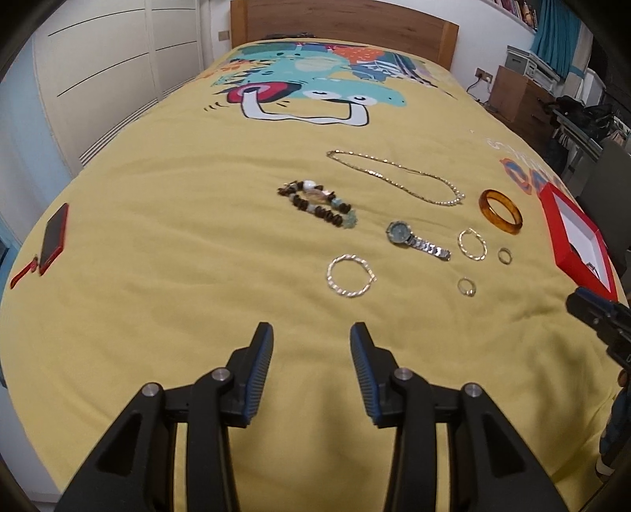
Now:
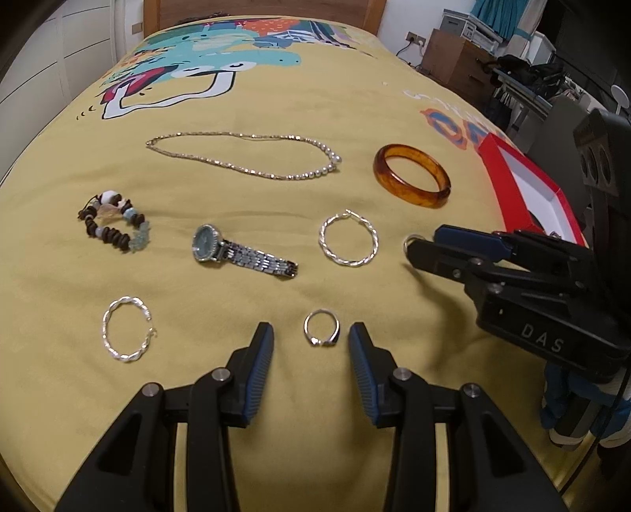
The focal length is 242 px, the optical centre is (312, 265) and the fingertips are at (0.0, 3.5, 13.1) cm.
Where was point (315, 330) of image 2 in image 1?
[463, 287]
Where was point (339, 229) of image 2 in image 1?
[466, 238]
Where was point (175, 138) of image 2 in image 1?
[349, 155]
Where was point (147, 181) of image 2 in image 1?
[341, 181]
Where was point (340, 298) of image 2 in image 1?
[472, 274]
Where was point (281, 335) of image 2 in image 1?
[448, 287]
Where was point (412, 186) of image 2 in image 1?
[502, 218]
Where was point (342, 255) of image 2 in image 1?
[469, 252]
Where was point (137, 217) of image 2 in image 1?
[346, 206]
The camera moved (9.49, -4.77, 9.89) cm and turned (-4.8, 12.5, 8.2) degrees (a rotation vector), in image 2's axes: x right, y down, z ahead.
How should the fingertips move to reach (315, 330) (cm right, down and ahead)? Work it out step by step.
Same point in image 1: (463, 287)
Lens distortion: too large to triangulate
Estimated depth ~ 12.4 cm
Right of the camera = (x - centre x) * depth / focal length = (315 - 312) * 12.4 / 242 = 0.2 cm
Down from the camera = (y - centre y) * depth / focal length = (330 - 265) * 12.4 / 242 = 3.3 cm
Offset = (right, down, depth) - fingertips = (0.2, 3.3, 12.4) - (0.0, 3.5, 13.1) = (0.2, -0.2, -0.7) cm
Between the fingers? yes
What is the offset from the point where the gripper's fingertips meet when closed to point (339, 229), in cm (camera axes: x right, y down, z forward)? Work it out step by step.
Same point in image 1: (466, 238)
Lens distortion: too large to triangulate
Estimated depth ~ 15.8 cm
Right of the camera = (x - centre x) * depth / focal length = (339 - 312) * 15.8 / 242 = 1.8 cm
Down from the camera = (y - centre y) * depth / focal length = (229 - 265) * 15.8 / 242 = -2.4 cm
Offset = (right, down, depth) - fingertips = (1.8, -2.4, 15.8) - (0.0, 3.5, 13.1) = (1.8, -5.9, 2.7) cm
Between the fingers? no
